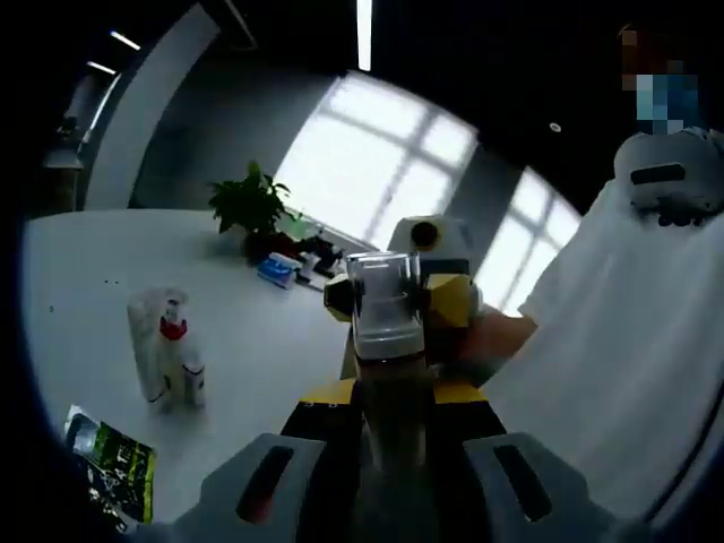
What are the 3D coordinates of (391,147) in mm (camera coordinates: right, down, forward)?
(58, -1305, 2131)

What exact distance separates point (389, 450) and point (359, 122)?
2573mm

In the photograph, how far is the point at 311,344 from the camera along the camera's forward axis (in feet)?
1.912

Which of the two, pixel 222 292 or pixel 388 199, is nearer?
pixel 222 292

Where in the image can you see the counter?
(69, 259)

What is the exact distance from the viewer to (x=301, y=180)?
2127 mm

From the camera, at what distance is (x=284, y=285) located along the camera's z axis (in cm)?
81.7

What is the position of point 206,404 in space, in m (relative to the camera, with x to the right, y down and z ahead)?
(-0.275, 0.192, 0.251)

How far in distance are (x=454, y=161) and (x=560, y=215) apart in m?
1.561

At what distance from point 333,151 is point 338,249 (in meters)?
1.155

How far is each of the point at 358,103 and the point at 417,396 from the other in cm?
266.8

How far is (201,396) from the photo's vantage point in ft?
0.768

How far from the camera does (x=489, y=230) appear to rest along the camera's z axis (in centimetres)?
235.2

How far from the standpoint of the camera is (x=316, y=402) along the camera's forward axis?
8.7 cm

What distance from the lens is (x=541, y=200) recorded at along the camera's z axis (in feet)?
7.557

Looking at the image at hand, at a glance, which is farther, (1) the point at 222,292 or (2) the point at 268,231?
(2) the point at 268,231

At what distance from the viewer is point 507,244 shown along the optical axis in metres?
2.399

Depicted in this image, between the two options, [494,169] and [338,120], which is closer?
[338,120]
